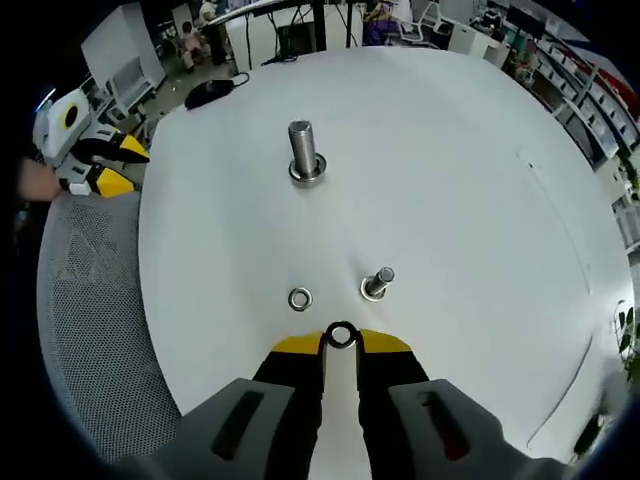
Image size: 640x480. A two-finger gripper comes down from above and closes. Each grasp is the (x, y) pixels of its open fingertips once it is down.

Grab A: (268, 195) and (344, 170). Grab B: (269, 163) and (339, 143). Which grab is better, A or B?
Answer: B

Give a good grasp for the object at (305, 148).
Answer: [[282, 155], [327, 150]]

